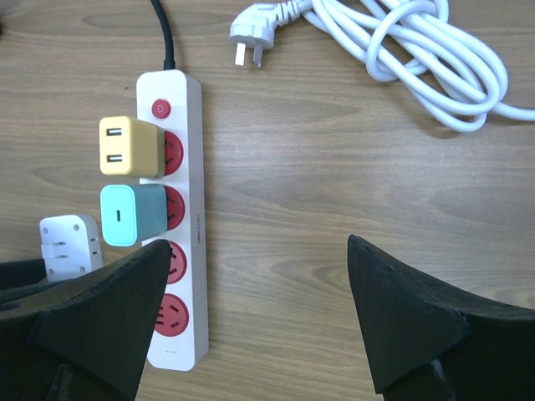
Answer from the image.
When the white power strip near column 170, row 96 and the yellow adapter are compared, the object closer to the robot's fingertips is the yellow adapter.
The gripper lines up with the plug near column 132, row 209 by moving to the left.
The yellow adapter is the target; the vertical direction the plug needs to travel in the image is up.
